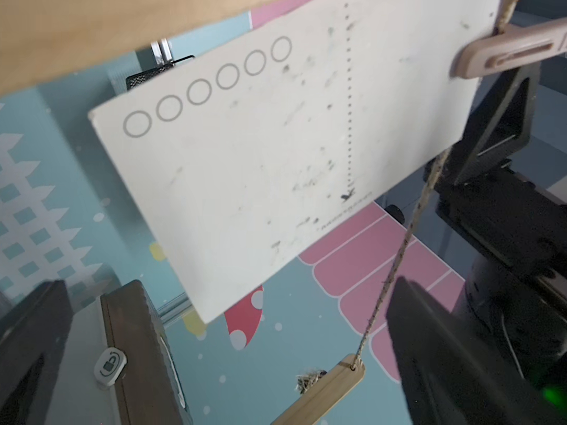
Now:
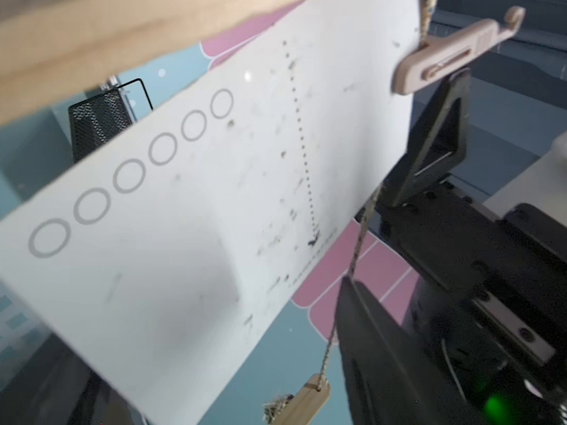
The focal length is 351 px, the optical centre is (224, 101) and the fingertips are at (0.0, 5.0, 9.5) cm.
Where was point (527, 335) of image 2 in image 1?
out of view
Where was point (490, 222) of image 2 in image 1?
[556, 205]
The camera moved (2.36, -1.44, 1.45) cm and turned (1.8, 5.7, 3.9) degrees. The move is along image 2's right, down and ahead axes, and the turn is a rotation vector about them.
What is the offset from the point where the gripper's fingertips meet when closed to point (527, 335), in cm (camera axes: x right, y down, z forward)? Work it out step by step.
In image 1: out of view, so can't triangulate
Depth by eye ≈ 16.5 cm
Right of the camera ≈ 14.3 cm
Down from the camera ≈ 10.3 cm
From the fingertips = (right, down, depth) - fingertips = (14.3, 10.3, 16.5) - (0.0, 5.0, 9.5) = (14.3, 5.3, 7.0) cm
Between the fingers? no
